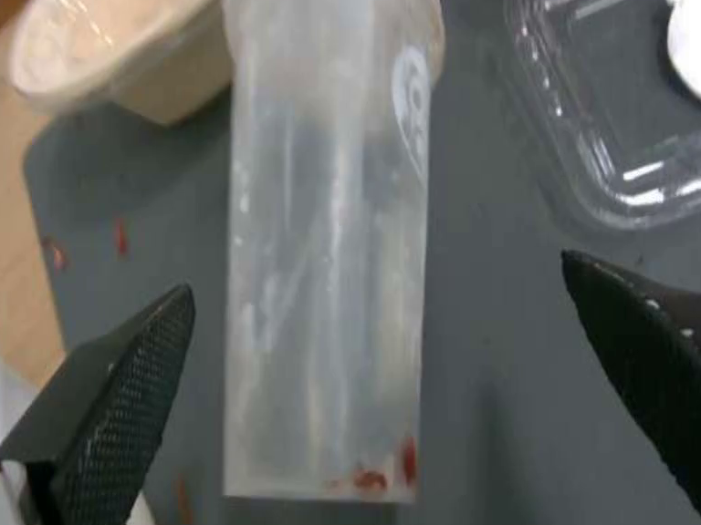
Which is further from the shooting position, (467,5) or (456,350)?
(467,5)

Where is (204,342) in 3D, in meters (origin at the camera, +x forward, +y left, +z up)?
(0.215, 0.071, -0.029)

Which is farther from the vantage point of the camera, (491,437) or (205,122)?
(205,122)

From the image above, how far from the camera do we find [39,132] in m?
0.356

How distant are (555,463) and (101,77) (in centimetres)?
24.5

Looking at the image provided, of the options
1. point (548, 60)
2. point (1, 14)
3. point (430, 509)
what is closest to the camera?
point (430, 509)

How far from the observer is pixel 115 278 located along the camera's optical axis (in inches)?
10.10

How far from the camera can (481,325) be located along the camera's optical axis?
0.567ft

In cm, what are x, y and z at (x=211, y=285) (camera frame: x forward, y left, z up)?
(22.8, 7.2, -0.9)

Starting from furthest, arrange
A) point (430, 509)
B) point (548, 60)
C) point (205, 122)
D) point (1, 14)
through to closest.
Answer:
point (1, 14) > point (205, 122) > point (548, 60) > point (430, 509)

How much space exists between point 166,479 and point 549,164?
0.194 m

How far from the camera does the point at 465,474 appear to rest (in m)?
0.155

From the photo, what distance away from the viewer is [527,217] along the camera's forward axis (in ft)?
0.605

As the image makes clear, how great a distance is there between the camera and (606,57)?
196 mm

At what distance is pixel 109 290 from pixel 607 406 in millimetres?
249

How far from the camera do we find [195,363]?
8.34 inches

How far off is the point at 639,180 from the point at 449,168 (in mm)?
75

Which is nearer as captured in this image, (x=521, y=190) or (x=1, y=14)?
(x=521, y=190)

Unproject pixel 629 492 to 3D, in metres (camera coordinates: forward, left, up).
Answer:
(0.138, -0.084, -0.052)

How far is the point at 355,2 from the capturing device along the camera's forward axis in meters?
0.136

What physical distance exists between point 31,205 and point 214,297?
19.7cm

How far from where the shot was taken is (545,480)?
0.146 metres

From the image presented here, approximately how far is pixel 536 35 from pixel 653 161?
2.82 inches
